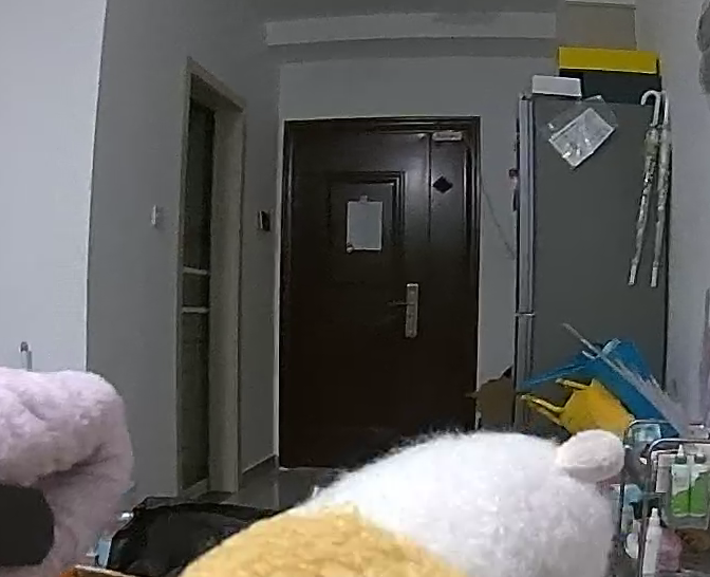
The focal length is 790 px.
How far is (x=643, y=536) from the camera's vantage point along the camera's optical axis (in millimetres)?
1714

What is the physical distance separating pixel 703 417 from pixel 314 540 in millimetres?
2259

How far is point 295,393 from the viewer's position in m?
4.753

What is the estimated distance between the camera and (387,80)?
4.699 m

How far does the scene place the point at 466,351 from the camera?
181.26 inches

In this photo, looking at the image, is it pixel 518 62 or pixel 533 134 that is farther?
pixel 518 62

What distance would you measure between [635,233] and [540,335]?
523mm

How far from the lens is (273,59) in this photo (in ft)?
15.584

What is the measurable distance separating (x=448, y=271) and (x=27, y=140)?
2670 mm

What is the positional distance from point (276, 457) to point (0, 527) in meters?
4.777

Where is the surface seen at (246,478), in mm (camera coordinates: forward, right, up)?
(4379, -623, -1073)

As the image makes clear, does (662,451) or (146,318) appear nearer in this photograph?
(662,451)

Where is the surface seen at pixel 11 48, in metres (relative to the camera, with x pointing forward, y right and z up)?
(2.697, -1.285, 0.954)

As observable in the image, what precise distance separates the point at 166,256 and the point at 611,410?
6.360 feet

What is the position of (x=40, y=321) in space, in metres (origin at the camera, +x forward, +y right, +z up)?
(2.623, -1.104, -0.089)

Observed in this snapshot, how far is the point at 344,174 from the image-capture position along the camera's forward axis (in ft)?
15.637

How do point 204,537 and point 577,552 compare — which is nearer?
point 577,552

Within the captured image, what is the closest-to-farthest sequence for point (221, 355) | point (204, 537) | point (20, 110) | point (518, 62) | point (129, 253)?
point (204, 537)
point (20, 110)
point (129, 253)
point (221, 355)
point (518, 62)

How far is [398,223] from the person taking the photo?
470.4cm

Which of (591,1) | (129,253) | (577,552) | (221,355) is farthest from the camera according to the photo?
(221,355)

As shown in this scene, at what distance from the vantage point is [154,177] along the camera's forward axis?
10.362ft

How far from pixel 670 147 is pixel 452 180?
6.709ft

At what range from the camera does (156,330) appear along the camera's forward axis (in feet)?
10.533
